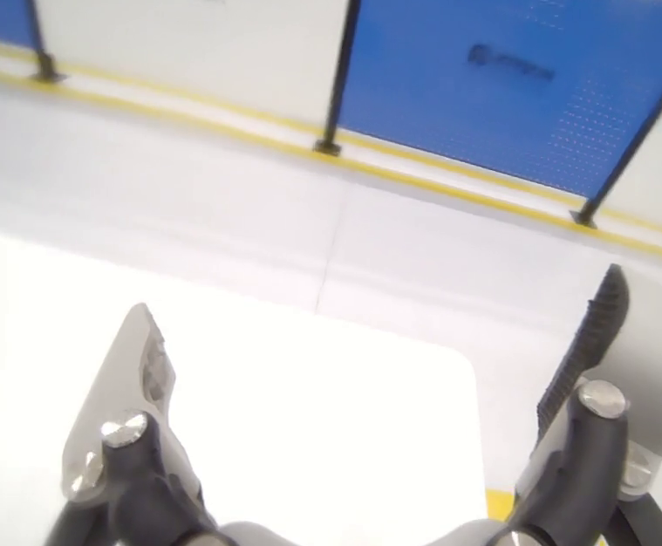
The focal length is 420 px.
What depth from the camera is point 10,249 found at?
1.636ft

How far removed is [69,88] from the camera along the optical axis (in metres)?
2.171

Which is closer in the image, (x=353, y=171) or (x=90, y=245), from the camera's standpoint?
(x=90, y=245)

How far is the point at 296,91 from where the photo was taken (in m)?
2.123

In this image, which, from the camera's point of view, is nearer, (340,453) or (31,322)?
(340,453)

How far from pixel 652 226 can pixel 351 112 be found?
5.933 feet

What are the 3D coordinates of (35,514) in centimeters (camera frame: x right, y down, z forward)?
(-21.8, 17.7, 31.2)

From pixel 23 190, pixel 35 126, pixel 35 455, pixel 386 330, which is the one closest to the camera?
pixel 35 455

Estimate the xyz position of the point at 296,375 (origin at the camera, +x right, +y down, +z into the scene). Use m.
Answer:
(-0.036, 0.105, 0.433)

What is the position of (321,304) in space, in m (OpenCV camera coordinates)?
(-0.036, 0.107, 1.395)

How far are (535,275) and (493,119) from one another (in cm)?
82.6

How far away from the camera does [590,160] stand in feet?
6.661

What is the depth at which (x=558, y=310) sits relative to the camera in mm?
1576

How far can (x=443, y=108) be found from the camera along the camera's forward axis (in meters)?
2.022

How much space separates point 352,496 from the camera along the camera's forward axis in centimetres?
35.2

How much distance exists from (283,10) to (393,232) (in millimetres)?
1119

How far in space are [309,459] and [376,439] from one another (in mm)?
67

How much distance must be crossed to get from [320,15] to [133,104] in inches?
39.56

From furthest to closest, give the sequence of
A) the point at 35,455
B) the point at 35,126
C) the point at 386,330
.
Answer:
the point at 35,126 > the point at 386,330 > the point at 35,455

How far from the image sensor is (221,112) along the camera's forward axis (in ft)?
7.296

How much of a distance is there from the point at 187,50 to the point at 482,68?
1.414 metres

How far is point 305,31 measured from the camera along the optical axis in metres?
1.937
